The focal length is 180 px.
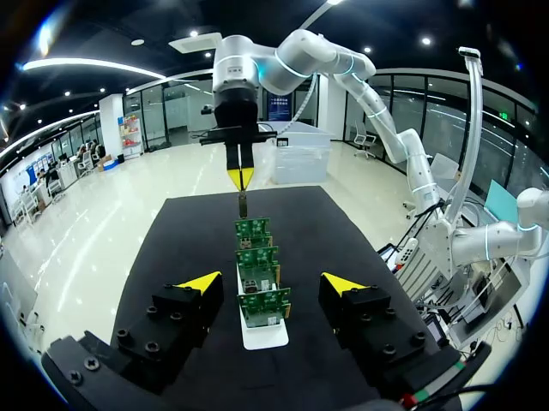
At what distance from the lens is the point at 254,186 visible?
2.496 meters

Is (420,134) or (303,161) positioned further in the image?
(420,134)

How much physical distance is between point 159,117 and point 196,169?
308.8 cm

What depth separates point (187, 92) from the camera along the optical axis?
4.078m

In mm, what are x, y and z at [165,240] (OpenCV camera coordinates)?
(-336, 96, 470)

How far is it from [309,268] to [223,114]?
1.223 feet

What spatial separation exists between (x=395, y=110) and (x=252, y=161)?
453.4cm

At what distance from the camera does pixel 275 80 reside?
1.119 ft

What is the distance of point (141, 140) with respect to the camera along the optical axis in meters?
4.198

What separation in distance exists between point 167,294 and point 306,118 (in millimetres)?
5693

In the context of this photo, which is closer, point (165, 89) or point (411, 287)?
point (411, 287)

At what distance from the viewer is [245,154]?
0.947ft

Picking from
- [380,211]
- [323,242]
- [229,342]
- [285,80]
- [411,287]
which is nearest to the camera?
[229,342]

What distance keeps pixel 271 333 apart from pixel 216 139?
1.166 ft

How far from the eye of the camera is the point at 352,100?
4.339 meters

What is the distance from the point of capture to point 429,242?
499 millimetres

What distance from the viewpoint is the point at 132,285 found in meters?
0.315

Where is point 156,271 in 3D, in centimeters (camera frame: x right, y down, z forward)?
(-30.8, 16.1, 37.0)

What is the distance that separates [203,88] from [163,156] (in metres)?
2.328

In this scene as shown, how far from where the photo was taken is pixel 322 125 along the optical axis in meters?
4.842

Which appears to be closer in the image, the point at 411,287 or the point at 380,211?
the point at 411,287

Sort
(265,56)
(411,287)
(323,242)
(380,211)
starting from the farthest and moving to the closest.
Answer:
1. (380,211)
2. (411,287)
3. (323,242)
4. (265,56)

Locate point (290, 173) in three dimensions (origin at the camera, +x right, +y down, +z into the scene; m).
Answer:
(0.188, -0.481, 2.431)
